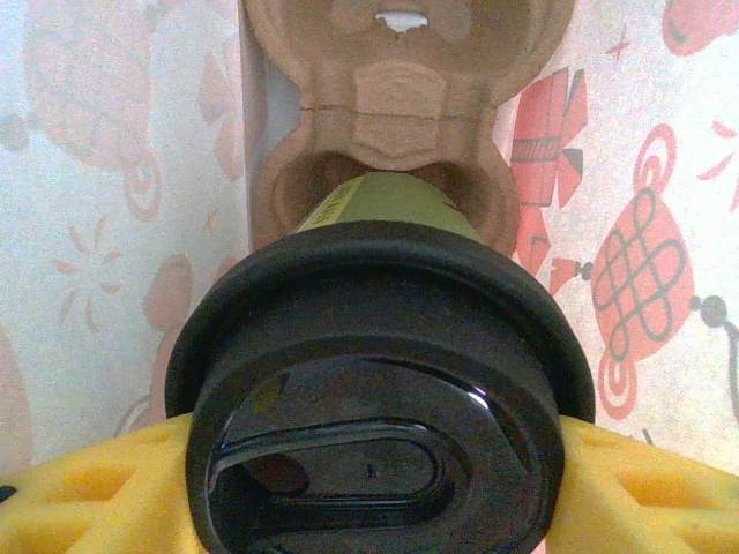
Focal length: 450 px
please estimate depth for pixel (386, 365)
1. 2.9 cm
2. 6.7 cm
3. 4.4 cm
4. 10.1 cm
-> 2. 6.7 cm
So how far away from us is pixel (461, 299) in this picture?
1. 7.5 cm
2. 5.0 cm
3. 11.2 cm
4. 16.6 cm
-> 1. 7.5 cm
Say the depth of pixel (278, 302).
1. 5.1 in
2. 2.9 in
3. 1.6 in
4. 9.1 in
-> 2. 2.9 in
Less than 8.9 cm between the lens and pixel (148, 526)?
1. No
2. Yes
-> 2. Yes
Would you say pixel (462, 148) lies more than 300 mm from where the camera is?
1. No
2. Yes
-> 1. No
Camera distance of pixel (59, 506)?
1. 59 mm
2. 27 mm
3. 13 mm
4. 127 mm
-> 1. 59 mm
